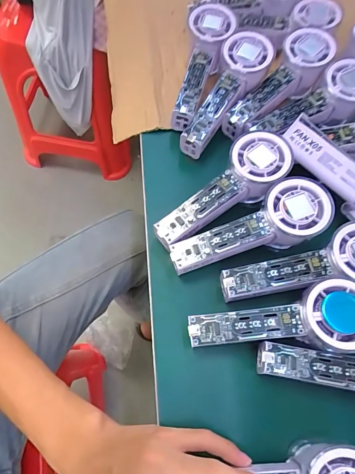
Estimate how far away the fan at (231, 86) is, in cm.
36.0
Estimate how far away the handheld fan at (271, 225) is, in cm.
30.4
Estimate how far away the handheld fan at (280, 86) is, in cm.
37.1
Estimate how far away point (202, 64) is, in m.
0.36
